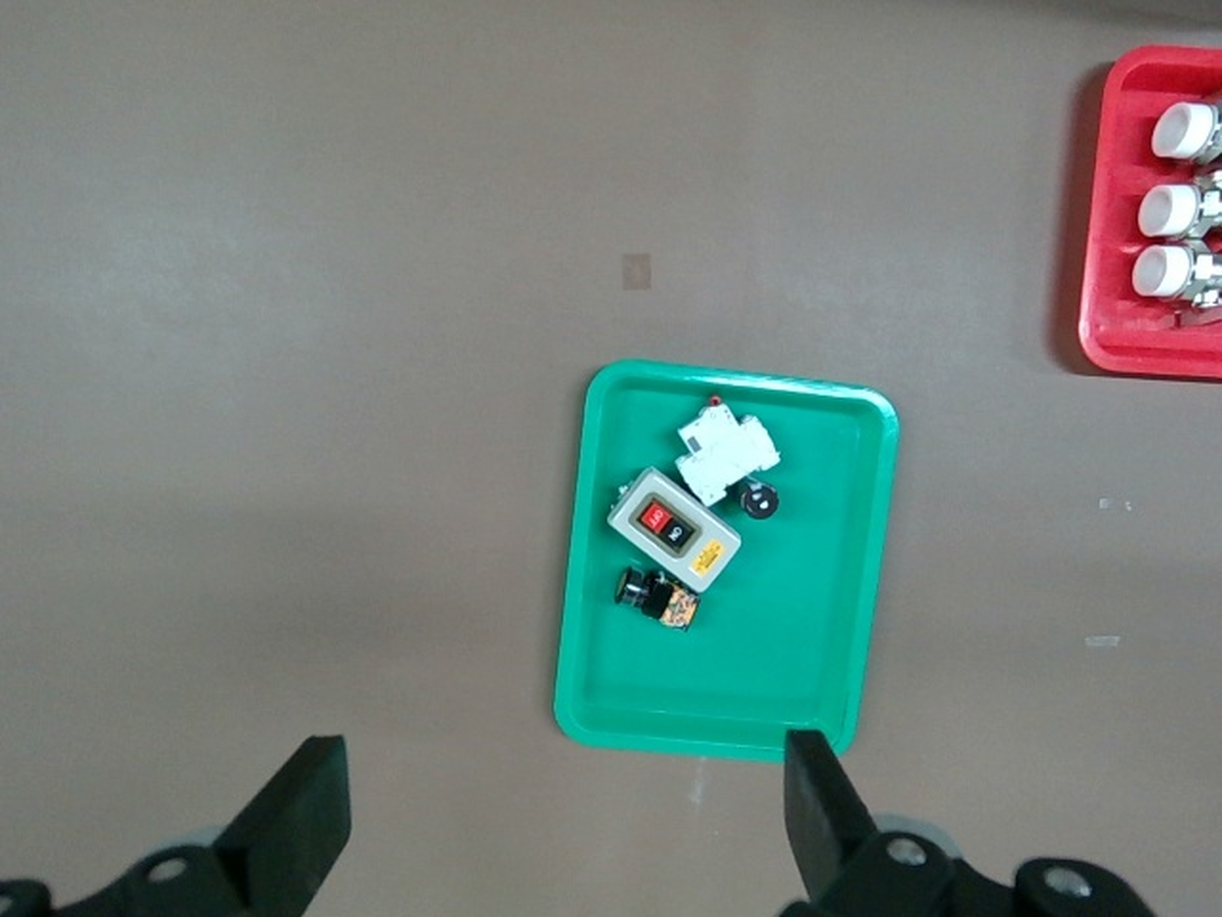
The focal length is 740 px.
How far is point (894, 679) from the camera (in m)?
0.67
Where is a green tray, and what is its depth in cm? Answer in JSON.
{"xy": [770, 660], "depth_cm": 65.9}
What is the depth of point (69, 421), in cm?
61.9
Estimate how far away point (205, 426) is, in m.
0.62
